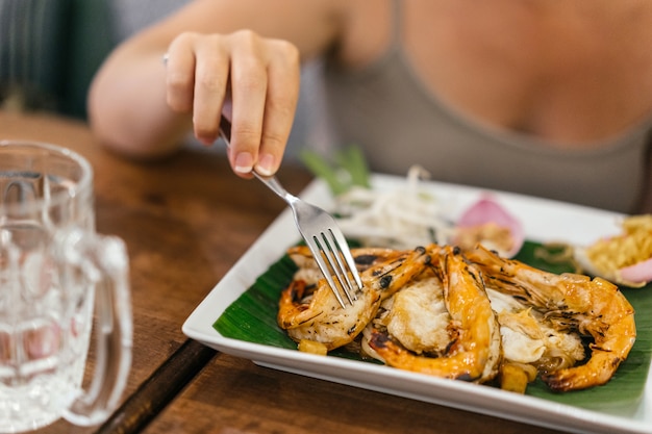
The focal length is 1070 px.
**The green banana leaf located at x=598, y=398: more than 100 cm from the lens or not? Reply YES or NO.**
NO.

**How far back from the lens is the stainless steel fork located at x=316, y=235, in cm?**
64.2

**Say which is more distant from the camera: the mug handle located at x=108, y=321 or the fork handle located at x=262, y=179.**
fork handle

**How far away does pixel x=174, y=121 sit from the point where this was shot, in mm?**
852

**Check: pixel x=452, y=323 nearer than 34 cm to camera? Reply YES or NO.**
NO.

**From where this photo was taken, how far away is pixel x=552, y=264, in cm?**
72.9

